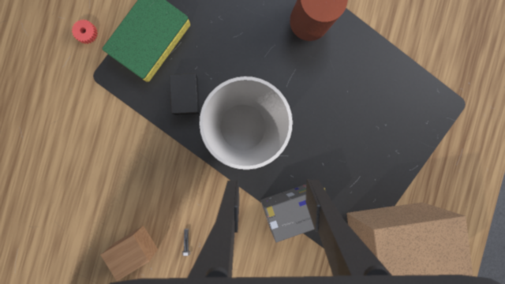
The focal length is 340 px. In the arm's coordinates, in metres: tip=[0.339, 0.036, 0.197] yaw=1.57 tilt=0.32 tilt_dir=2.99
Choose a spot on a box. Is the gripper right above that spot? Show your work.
Box: pixel (287, 214)
Spot straight below the gripper: (249, 162)
Offset right in the picture ≈ 0.042 m
Offset up in the picture ≈ -0.059 m
Picture right, in the arm's axes = (cos(yaw), sin(yaw)) = (cos(1.57), sin(1.57)) = (0.001, 1.000)
Picture up, in the arm's axes = (-sin(yaw), cos(yaw)) = (-1.000, 0.001)
Move = offset right · picture right + offset up · picture up = 0.042 · (0.001, 1.000) + (-0.059) · (-1.000, 0.001) = (0.059, 0.042) m
Target = tip + move = (0.339, 0.036) + (0.059, 0.042) = (0.398, 0.078) m
Length of the move = √(0.059² + 0.042²) = 0.072 m
Lined up (within 0.02 m)? 0.072 ≥ 0.02, so no
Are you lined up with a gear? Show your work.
Gear: pixel (80, 30)
Spot straight below the gripper: (249, 162)
Offset right in the picture ≈ -0.197 m
Offset up in the picture ≈ 0.157 m
Picture right, in the arm's axes = (cos(yaw), sin(yaw)) = (cos(1.57), sin(1.57)) = (0.001, 1.000)
Picture up, in the arm's axes = (-sin(yaw), cos(yaw)) = (-1.000, 0.001)
Move = offset right · picture right + offset up · picture up = -0.197 · (0.001, 1.000) + 0.157 · (-1.000, 0.001) = (-0.157, -0.197) m
Target = tip + move = (0.339, 0.036) + (-0.157, -0.197) = (0.182, -0.161) m
Length of the move = √((-0.157)² + (-0.197)²) = 0.252 m
Lined up (within 0.02 m)? 0.252 ≥ 0.02, so no
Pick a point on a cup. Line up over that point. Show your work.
Cup: pixel (245, 122)
Spot straight below the gripper: (249, 162)
Offset right in the picture ≈ 0.000 m
Offset up in the picture ≈ 0.045 m
Picture right, in the arm's axes = (cos(yaw), sin(yaw)) = (cos(1.57), sin(1.57)) = (0.001, 1.000)
Picture up, in the arm's axes = (-sin(yaw), cos(yaw)) = (-1.000, 0.001)
Move = offset right · picture right + offset up · picture up = 0.000 · (0.001, 1.000) + 0.045 · (-1.000, 0.001) = (-0.045, 0.000) m
Target = tip + move = (0.339, 0.036) + (-0.045, 0.000) = (0.294, 0.036) m
Length of the move = √((-0.045)² + 0.000²) = 0.045 m
Lined up before moving (within 0.02 m)? 0.045 ≥ 0.02, so no
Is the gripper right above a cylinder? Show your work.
Cylinder: pixel (315, 17)
Spot straight below the gripper: (249, 162)
Offset right in the picture ≈ 0.072 m
Offset up in the picture ≈ 0.152 m
Picture right, in the arm's axes = (cos(yaw), sin(yaw)) = (cos(1.57), sin(1.57)) = (0.001, 1.000)
Picture up, in the arm's axes = (-sin(yaw), cos(yaw)) = (-1.000, 0.001)
Move = offset right · picture right + offset up · picture up = 0.072 · (0.001, 1.000) + 0.152 · (-1.000, 0.001) = (-0.152, 0.072) m
Target = tip + move = (0.339, 0.036) + (-0.152, 0.072) = (0.187, 0.108) m
Length of the move = √((-0.152)² + 0.072²) = 0.168 m
Lined up (within 0.02 m)? 0.168 ≥ 0.02, so no
